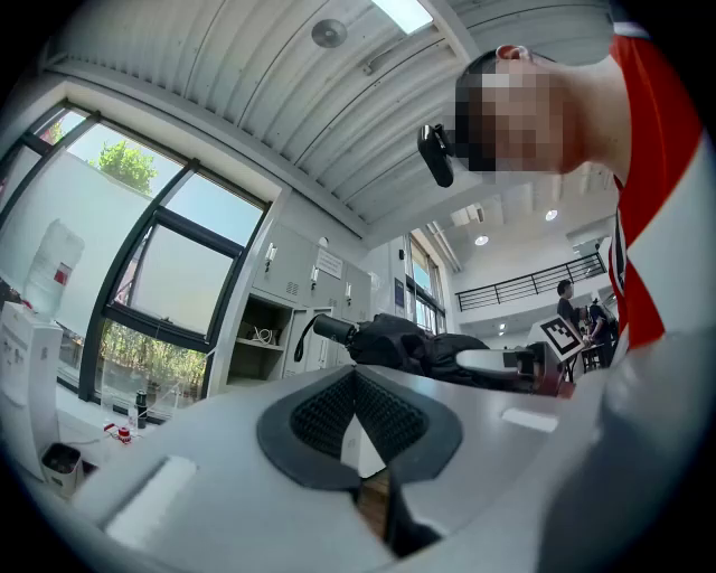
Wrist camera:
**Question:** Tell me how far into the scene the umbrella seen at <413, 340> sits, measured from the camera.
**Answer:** 0.20 m

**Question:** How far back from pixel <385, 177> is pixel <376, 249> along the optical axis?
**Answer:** 0.91 m

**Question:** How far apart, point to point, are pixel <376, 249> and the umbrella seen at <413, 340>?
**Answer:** 2.55 m

